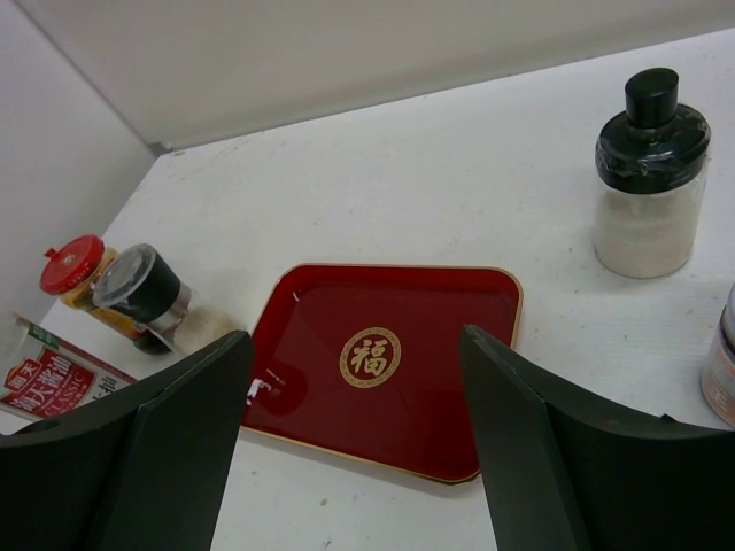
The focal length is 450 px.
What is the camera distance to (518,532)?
93mm

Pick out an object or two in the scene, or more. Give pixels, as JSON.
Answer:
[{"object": "red tray", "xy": [459, 344]}]

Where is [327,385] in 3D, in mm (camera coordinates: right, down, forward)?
(-35, 88, 379)

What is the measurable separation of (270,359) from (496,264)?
0.725ft

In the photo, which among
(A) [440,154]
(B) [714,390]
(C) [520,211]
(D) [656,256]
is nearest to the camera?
(B) [714,390]

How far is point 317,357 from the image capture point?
399mm

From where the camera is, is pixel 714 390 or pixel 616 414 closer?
pixel 616 414

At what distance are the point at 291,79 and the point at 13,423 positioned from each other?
0.573 m

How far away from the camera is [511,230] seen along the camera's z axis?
1.313ft

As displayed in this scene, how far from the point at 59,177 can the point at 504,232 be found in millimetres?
721

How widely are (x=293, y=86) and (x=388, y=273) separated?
1.350ft

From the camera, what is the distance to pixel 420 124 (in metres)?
0.547

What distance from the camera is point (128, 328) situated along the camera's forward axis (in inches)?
17.66

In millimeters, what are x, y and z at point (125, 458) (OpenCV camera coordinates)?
(-39, 29, 72)

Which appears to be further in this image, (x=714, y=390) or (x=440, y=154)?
(x=440, y=154)

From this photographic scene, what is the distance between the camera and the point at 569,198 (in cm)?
39.5

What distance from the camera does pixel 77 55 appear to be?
0.731 m

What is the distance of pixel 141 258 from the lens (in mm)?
362
